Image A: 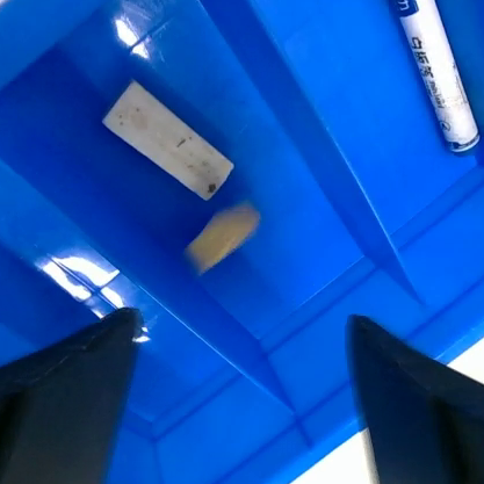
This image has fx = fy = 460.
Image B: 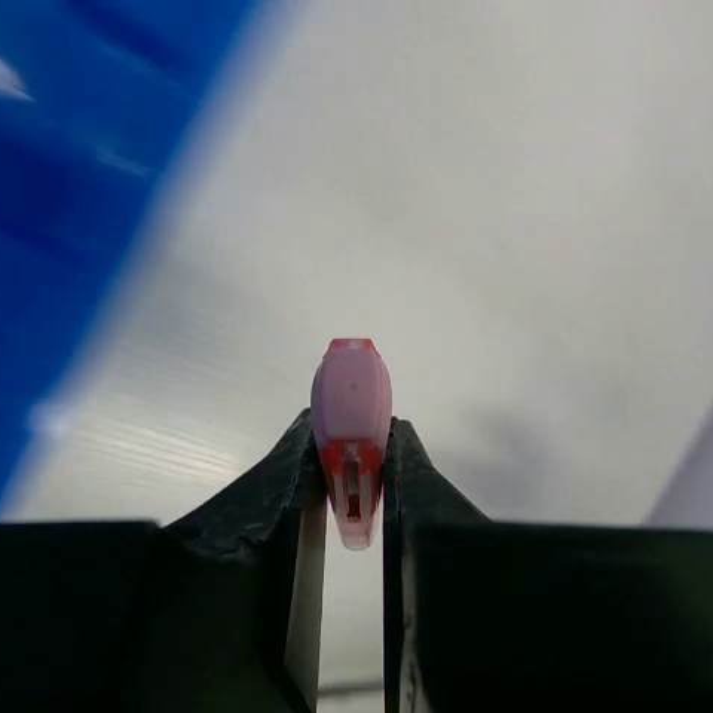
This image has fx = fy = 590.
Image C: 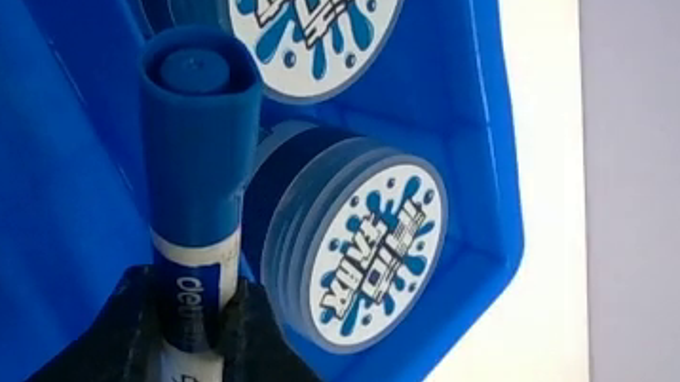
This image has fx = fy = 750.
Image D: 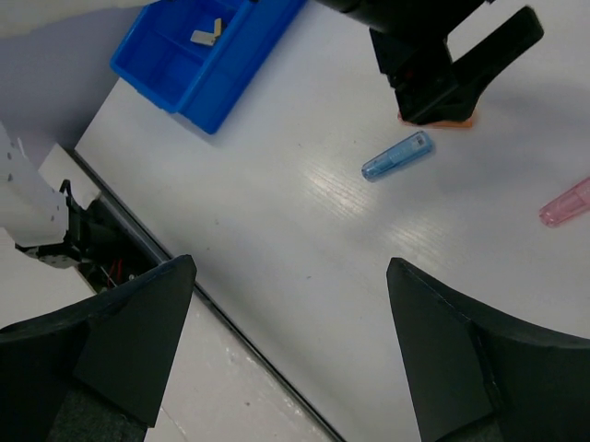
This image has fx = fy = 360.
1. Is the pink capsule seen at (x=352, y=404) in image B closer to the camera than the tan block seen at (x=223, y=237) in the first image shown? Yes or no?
Yes.
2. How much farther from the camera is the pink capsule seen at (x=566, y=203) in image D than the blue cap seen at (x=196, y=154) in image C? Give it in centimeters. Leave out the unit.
24.4
